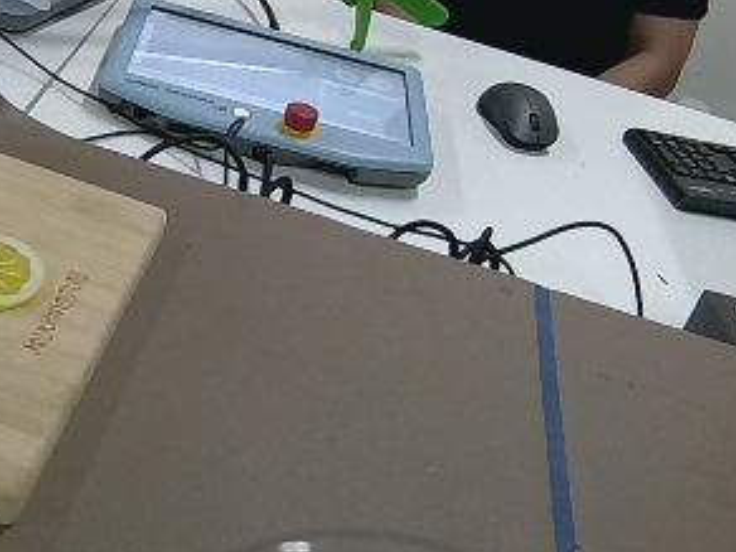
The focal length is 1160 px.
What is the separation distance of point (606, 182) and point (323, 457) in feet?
2.253

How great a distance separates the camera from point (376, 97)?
3.607 feet

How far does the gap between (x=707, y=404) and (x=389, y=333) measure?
191 millimetres

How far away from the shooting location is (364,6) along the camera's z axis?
1.211 metres

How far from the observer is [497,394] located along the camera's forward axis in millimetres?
648

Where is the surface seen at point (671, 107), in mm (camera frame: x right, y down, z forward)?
(357, -201, 1408)

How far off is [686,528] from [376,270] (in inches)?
8.61

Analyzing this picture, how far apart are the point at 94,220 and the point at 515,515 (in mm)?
264

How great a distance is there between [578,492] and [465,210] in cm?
45.7

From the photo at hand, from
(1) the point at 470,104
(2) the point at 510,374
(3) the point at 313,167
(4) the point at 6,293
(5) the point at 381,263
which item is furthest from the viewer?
(1) the point at 470,104

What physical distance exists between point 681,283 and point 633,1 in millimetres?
699

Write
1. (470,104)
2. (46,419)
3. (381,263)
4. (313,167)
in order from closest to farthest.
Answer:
(46,419) < (381,263) < (313,167) < (470,104)

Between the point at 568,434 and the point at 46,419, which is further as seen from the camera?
the point at 568,434

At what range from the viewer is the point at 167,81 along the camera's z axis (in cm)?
99.7

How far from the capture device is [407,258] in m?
0.731

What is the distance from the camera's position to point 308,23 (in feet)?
4.102

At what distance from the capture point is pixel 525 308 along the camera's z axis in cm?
72.6

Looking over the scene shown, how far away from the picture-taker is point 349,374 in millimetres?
618

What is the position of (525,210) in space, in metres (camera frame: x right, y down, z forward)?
(0.140, -0.060, 1.067)

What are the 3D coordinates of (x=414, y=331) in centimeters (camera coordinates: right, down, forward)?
(2.6, 3.1, 66.8)

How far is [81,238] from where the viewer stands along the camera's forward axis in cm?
60.8

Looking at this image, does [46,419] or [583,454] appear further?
[583,454]

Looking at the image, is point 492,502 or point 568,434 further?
point 568,434
